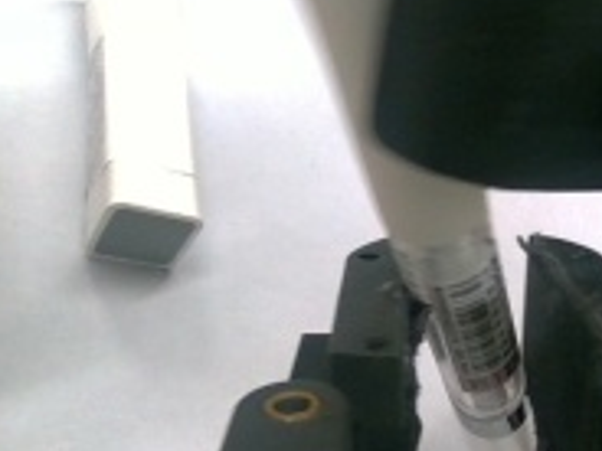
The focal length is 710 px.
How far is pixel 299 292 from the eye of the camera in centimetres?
18.3

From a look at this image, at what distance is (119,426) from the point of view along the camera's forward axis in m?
0.138

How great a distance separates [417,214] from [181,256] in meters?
0.104

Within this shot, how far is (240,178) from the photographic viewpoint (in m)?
0.198

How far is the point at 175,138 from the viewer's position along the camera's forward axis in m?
0.164

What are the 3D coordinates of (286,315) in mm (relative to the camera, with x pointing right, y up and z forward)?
(-3, -22, 175)

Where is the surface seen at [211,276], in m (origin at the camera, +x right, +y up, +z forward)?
(-0.021, -0.012, 0.171)

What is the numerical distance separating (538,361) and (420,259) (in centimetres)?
3.3

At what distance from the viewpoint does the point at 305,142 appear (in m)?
0.224

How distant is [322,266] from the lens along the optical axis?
0.193m

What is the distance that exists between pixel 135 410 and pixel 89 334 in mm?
18

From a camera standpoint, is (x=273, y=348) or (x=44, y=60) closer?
(x=273, y=348)

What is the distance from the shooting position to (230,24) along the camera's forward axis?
243 millimetres

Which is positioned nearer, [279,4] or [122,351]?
[122,351]

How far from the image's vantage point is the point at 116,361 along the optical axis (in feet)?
0.479

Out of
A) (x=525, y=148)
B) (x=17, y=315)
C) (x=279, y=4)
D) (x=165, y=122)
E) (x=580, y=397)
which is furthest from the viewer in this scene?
(x=279, y=4)

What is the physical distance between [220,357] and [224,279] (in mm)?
22

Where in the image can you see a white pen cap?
(139,99)
